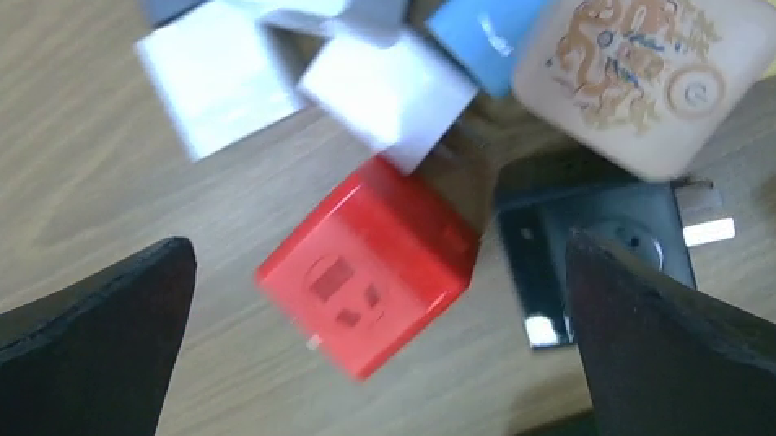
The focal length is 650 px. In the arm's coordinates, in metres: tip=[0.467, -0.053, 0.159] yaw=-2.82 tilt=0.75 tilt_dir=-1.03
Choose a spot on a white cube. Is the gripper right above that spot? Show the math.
White cube: at (222, 72)
Going straight down, the gripper lands at: (449, 167)
Gap right in the picture ≈ -0.084 m
Gap up in the picture ≈ 0.041 m
Picture right, in the arm's axes = (cos(yaw), sin(yaw)) = (cos(-2.82), sin(-2.82)) = (-0.949, -0.316)
Picture up, in the arm's axes = (-sin(yaw), cos(yaw)) = (0.316, -0.949)
Move = gap right × picture right + gap up × picture up = -0.084 × (-0.949, -0.316) + 0.041 × (0.316, -0.949) = (0.093, -0.012) m
Goal = tip + move = (0.467, -0.053) + (0.093, -0.012) = (0.560, -0.065) m
Distance to move = √(0.093² + (-0.012)²) = 0.094 m
Lined up (within 0.02 m)? 0.094 ≥ 0.02, so no
